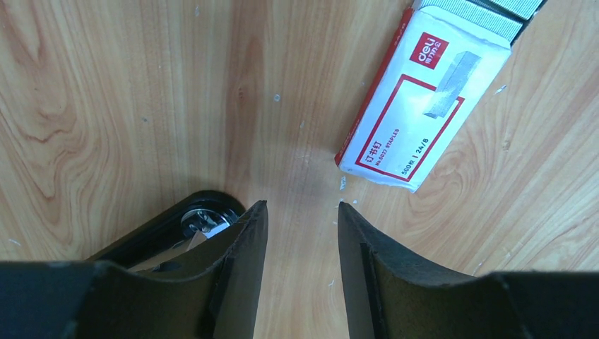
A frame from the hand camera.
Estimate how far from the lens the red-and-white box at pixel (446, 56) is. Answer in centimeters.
10.8 centimeters.

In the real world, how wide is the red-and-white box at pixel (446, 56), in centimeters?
3.9 centimeters.

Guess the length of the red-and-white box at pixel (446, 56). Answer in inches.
2.7 inches.

